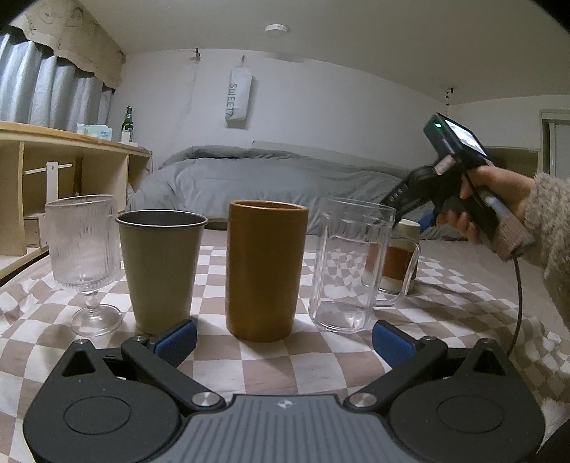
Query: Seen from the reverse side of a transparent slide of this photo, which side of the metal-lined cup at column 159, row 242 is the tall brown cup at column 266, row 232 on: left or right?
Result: Left
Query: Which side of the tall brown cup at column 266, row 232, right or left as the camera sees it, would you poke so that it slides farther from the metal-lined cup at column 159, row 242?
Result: Left
